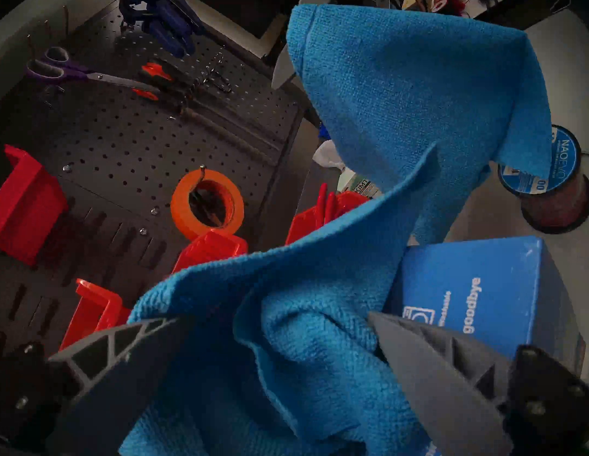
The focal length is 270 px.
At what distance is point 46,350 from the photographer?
0.275 m

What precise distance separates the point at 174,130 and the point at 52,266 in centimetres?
30.6

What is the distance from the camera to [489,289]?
0.109 m

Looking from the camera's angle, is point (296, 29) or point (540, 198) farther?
point (540, 198)

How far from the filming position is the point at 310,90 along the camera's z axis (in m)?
0.210

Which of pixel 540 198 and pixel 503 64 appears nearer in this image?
pixel 503 64

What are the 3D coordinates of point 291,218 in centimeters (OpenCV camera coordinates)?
(-0.5, -2.1, 55.8)

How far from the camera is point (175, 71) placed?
1.551 ft

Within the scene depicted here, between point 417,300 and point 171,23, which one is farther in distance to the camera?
point 171,23

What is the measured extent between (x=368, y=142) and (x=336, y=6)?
105 mm

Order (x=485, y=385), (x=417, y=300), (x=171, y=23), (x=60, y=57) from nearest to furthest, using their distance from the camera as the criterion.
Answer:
(x=485, y=385) < (x=417, y=300) < (x=60, y=57) < (x=171, y=23)

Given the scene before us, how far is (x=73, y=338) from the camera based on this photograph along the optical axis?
0.971 feet

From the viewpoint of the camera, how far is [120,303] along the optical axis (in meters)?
0.222

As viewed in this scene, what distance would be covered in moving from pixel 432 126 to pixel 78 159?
47.5 cm

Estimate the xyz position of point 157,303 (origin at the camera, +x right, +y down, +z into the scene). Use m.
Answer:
(-0.050, 0.027, 0.090)

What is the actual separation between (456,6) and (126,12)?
0.830 metres

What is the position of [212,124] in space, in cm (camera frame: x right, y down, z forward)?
(-15.5, -20.2, 50.0)

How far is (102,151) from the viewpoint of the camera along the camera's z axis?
1.276ft

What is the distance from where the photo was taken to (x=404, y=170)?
223 mm

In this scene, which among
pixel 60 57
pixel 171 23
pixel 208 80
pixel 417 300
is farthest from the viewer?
pixel 208 80

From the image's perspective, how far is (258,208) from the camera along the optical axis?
524mm

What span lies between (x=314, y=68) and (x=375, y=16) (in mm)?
55

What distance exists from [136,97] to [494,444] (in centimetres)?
59.3
